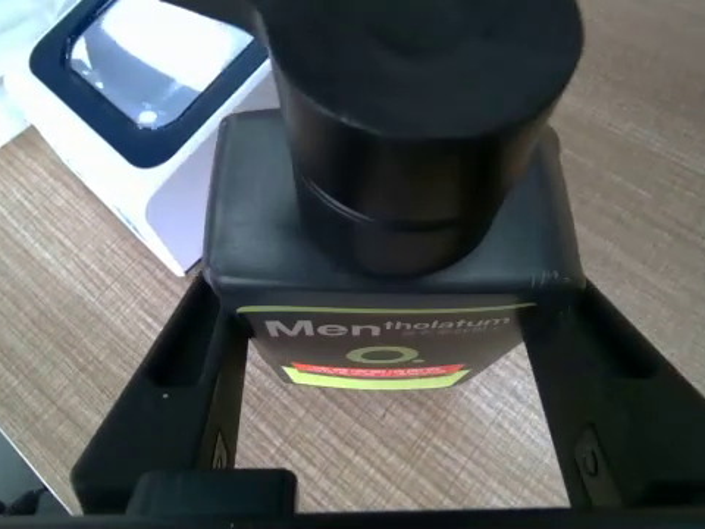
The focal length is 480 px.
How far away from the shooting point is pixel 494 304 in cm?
8.5

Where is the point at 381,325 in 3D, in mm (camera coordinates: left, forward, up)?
(-5, 93, -12)

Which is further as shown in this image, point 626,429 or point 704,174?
point 704,174

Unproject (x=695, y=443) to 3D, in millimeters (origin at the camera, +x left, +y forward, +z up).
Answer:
(-50, 70, -26)

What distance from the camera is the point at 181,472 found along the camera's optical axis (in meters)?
0.061

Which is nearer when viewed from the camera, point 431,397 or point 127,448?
point 127,448

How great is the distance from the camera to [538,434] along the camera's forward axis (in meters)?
0.156

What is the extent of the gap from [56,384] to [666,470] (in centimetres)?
19.2

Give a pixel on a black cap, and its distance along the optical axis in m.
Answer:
(384, 206), 0.058 m

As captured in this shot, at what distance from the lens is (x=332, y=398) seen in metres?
0.165

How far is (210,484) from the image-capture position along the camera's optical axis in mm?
60

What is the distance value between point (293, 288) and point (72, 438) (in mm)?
141

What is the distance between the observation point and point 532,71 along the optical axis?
0.050m

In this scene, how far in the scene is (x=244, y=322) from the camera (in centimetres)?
9.2

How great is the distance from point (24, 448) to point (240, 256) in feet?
0.497

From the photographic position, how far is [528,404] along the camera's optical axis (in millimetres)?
160

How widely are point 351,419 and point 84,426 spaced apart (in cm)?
9.8
